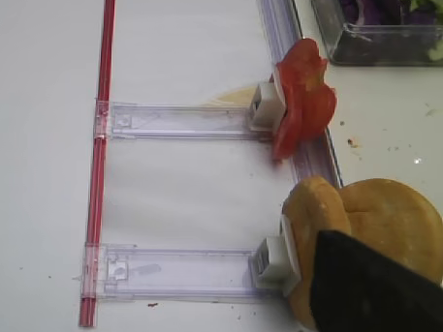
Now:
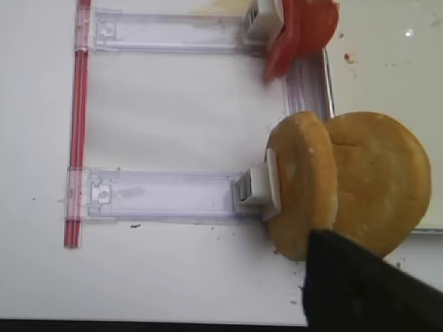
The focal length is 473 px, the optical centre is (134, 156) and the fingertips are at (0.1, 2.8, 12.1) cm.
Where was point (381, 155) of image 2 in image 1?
[393, 216]
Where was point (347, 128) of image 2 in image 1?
[357, 195]
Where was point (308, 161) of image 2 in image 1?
[321, 216]
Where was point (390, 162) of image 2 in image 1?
[403, 221]
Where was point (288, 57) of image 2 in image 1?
[292, 137]
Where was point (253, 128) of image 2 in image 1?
[265, 206]
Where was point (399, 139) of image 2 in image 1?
[409, 199]
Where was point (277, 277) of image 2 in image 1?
out of view
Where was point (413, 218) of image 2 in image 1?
[433, 273]
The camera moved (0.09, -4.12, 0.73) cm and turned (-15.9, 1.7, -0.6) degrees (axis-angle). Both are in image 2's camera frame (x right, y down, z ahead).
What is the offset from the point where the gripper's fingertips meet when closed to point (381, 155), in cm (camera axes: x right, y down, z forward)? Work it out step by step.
Match in image 1: (393, 216)
Lens distortion: small
With the camera's turn undone = (393, 216) rotated by (15.9, -1.7, 0.6) degrees = (376, 87)
Parallax in y = 87 - 155 = -68 px
Pixels from centre = 87 - 156 = -69 px
Depth = (focal length * move down - pixels from centre * move ahead) / parallax = (473 * (-4.12) - (-69) * 0.73) / (-68) = (-1948.76 - (-50.37)) / (-68) = -1898.39 / (-68) = 27.9 cm
Right of the camera: about 14.4 cm
Down from the camera: about -0.1 cm
From the fingertips = (right, down, depth) - fingertips = (14.4, -0.1, 27.9) - (0.1, 2.8, 12.1) = (14.3, -2.9, 15.8) cm
If I closed now, would that point be between the fingertips? no
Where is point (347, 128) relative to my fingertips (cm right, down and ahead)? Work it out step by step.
Match in image 1: (357, 195)
Lens distortion: small
With the camera's turn undone = (357, 195) rotated by (15.9, -1.7, 0.6) degrees = (344, 65)
Parallax in y = 65 - 128 = -63 px
Pixels from centre = 65 - 156 = -91 px
Depth = (focal length * move down - pixels from centre * move ahead) / parallax = (473 * (-4.12) - (-91) * 0.73) / (-63) = (-1948.76 - (-66.43)) / (-63) = -1882.33 / (-63) = 29.9 cm
Right of the camera = (x - centre x) * depth / focal length = (347 - 134) * 29.9 / 473 = 13.5 cm
Down from the camera = (y - centre y) * depth / focal length = (128 - 156) * 29.9 / 473 = -1.8 cm
From the fingertips = (right, down, depth) - fingertips = (13.5, -1.8, 29.9) - (0.1, 2.8, 12.1) = (13.4, -4.6, 17.8) cm
If I closed now, would that point be between the fingertips? no
